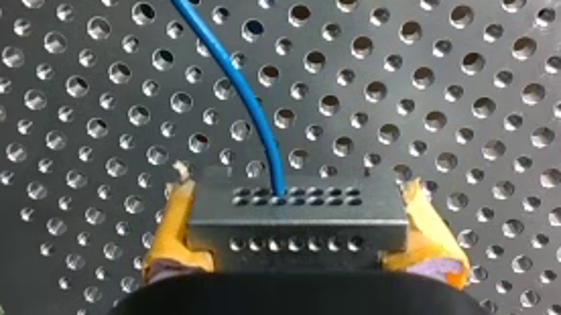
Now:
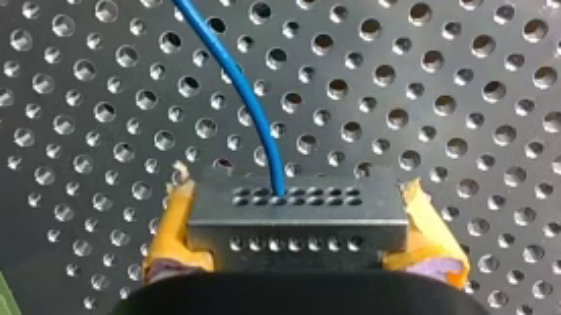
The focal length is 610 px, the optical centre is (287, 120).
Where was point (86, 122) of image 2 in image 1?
[58, 97]
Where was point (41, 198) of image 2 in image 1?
[14, 175]
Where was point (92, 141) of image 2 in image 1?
[65, 116]
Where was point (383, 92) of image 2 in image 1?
[360, 64]
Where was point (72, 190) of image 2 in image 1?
[45, 167]
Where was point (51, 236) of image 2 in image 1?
[25, 215]
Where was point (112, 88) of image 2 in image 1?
[84, 61]
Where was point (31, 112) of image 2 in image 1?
[1, 87]
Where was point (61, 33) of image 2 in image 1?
[31, 4]
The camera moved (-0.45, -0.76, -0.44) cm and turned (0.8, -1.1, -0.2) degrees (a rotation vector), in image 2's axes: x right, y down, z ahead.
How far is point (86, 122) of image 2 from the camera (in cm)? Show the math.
Match in image 1: (58, 97)
Lens distortion: small
Without the rotation = (58, 97) rotated by (-0.8, 1.1, 0.2) degrees = (71, 105)
Parallax in y = 105 - 122 = -17 px
Pixels from centre = 105 - 120 = -15 px
Depth = (focal length * move down - pixels from centre * move ahead) / parallax = (610 * (-0.76) - (-15) * (-0.44)) / (-17) = (-463.6 - 6.6) / (-17) = -470.2 / (-17) = 27.7 cm
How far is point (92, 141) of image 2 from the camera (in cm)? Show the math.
Match in image 1: (65, 116)
Lens distortion: small
Without the rotation = (65, 116) rotated by (-0.8, 1.1, 0.2) degrees = (78, 124)
Parallax in y = 124 - 141 = -17 px
Pixels from centre = 124 - 120 = 4 px
Depth = (focal length * move down - pixels from centre * move ahead) / parallax = (610 * (-0.76) - 4 * (-0.44)) / (-17) = (-463.6 - (-1.76)) / (-17) = -461.84 / (-17) = 27.2 cm
